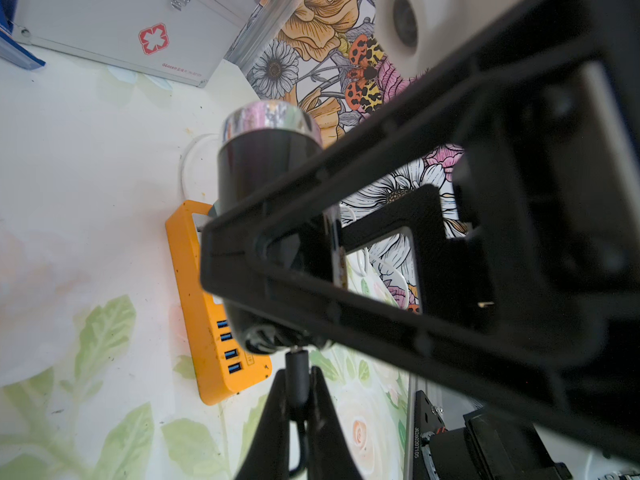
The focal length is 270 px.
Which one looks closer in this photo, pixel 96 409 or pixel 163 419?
pixel 96 409

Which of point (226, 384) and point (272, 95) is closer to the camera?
point (226, 384)

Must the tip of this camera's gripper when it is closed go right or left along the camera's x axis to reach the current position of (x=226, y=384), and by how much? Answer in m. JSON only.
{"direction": "left", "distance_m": 0.060}

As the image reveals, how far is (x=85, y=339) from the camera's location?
0.526 feet

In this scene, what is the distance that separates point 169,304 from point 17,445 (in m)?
0.105

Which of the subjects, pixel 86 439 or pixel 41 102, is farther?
pixel 41 102

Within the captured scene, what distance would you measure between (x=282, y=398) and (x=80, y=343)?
0.520ft

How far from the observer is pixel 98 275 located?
18.2cm

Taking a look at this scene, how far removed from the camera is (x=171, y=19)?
0.297 meters

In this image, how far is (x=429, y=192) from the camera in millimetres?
112

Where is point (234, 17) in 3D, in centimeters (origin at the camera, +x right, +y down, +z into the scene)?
(-12.0, -29.0, 35.7)

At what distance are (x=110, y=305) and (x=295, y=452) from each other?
0.153 metres

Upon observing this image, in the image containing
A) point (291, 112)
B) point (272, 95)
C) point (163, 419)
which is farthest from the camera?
point (272, 95)

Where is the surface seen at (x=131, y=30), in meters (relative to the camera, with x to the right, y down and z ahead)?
(-0.208, -0.216, 0.274)

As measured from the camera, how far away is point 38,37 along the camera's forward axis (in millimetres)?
222

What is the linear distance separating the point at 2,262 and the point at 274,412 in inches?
7.57

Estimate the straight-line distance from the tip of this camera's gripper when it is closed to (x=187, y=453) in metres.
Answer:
0.141

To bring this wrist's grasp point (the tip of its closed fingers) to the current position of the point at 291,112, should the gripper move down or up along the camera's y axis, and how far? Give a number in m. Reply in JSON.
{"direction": "up", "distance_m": 0.084}

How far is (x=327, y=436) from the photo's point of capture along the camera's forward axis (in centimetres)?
6.7

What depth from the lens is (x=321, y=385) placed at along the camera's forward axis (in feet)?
0.282

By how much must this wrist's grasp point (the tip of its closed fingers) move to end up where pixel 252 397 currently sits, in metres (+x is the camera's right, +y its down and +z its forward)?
(-0.052, 0.080, 0.136)

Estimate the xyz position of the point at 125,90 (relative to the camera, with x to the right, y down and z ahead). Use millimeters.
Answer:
(-227, -164, 292)

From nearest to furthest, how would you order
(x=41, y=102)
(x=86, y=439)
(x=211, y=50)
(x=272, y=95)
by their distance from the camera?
(x=86, y=439) → (x=41, y=102) → (x=211, y=50) → (x=272, y=95)

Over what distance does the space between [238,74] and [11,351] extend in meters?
0.622

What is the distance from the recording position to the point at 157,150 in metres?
0.286

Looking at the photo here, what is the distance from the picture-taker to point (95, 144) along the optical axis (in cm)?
22.9

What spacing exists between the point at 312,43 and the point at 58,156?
1.864ft
